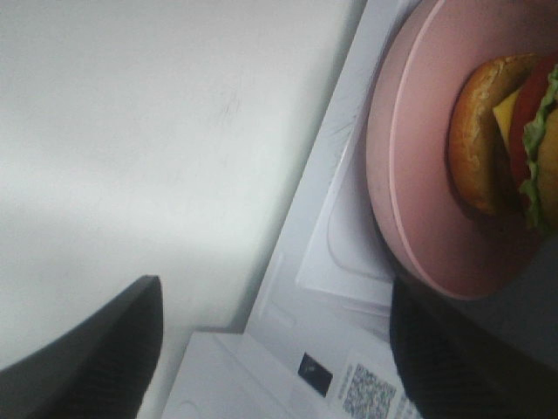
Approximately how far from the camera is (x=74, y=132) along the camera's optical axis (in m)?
0.213

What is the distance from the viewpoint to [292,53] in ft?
0.894

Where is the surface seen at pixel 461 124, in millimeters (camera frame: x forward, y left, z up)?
(275, -115, 43)

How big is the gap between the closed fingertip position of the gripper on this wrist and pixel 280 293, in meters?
0.129

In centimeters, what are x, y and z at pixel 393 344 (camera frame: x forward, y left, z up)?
(12.0, -3.1, -4.2)

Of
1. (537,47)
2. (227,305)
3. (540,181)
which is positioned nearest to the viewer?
(540,181)

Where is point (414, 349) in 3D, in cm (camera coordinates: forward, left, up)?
(10.6, -3.3, -3.8)

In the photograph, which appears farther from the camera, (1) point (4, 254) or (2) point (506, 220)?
(2) point (506, 220)

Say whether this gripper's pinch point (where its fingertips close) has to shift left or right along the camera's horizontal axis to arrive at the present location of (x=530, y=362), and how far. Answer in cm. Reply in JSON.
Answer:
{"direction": "right", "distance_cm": 4.5}

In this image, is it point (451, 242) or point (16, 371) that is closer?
point (16, 371)

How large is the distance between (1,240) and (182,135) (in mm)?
101

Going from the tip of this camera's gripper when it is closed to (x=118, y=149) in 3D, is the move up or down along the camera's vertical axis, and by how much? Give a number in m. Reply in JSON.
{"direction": "up", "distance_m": 0.053}

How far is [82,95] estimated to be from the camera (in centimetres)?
21.2

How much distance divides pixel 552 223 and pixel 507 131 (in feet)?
0.196

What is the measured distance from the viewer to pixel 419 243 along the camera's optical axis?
0.268 meters

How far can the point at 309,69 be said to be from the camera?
11.09 inches

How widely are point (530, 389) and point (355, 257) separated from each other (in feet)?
0.661

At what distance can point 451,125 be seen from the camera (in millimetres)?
284

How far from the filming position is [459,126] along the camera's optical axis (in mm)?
276

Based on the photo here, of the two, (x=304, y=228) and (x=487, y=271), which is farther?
(x=487, y=271)

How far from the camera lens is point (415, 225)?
0.271 meters

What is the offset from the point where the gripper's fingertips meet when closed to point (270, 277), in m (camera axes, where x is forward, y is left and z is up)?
(0.138, 0.005, -0.019)

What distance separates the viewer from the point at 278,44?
266 millimetres

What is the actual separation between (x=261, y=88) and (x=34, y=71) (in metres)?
0.120

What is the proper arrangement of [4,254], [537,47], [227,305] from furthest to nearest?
[537,47]
[227,305]
[4,254]

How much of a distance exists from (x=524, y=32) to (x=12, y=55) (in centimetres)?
31.3

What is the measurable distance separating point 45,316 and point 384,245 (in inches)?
7.75
